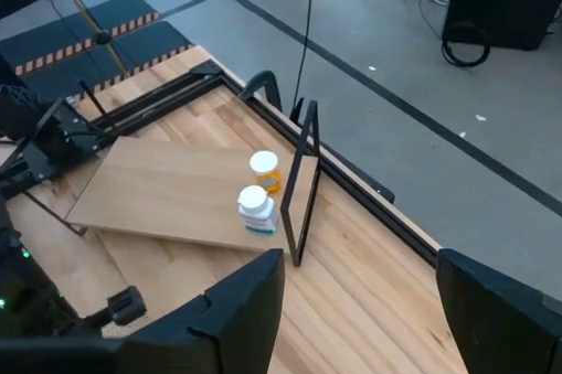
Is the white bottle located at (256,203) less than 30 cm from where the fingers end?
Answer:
Nope.
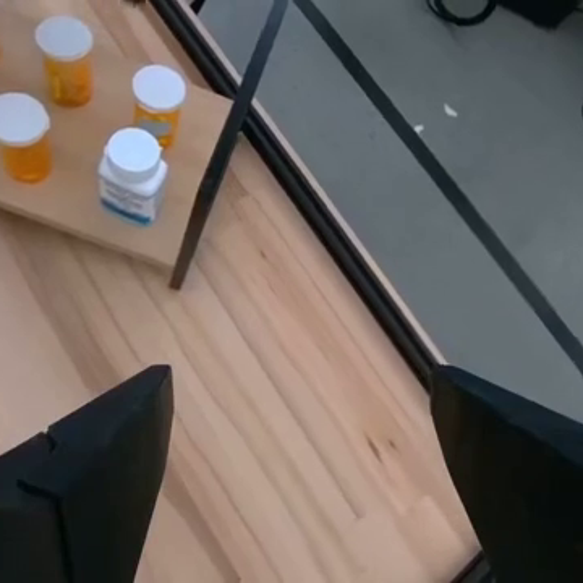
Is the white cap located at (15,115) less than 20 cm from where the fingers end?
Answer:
Nope.
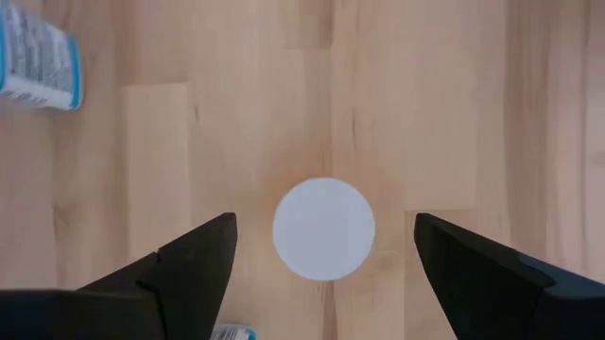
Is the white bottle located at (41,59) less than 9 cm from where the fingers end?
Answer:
Nope.
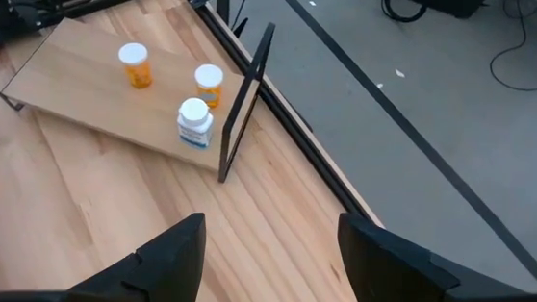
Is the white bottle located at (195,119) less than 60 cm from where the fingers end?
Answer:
Yep.
